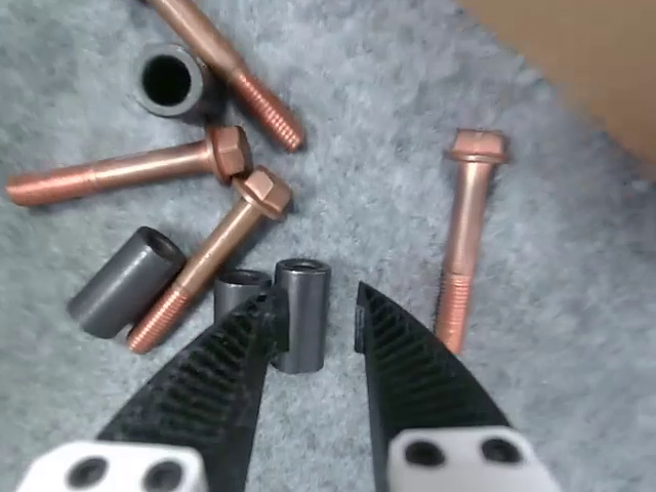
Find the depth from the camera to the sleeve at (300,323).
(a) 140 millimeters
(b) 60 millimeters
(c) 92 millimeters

a

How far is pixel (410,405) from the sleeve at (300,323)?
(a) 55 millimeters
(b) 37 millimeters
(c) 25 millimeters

a

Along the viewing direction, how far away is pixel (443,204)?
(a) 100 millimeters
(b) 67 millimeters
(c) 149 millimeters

c

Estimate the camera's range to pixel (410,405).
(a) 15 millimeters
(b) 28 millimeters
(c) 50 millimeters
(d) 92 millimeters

d

